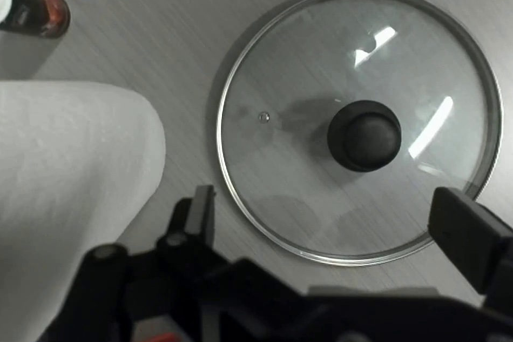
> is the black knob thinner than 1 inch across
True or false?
False.
